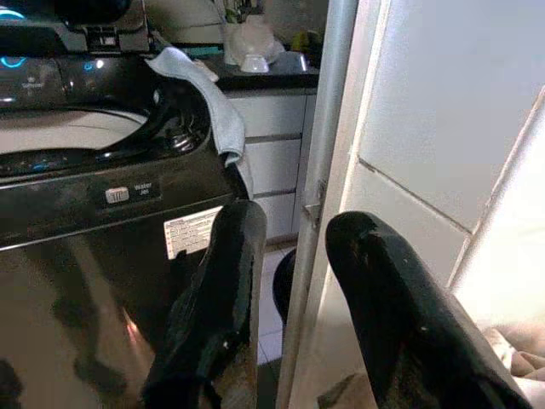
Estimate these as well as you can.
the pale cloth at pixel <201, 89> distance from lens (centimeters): 39.6
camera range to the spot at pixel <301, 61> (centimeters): 100.6
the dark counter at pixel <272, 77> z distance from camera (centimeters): 92.7
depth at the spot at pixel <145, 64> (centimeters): 59.1
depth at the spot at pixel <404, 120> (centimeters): 24.1
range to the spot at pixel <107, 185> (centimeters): 31.3
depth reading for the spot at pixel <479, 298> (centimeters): 24.8
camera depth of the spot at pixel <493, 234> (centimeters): 20.8
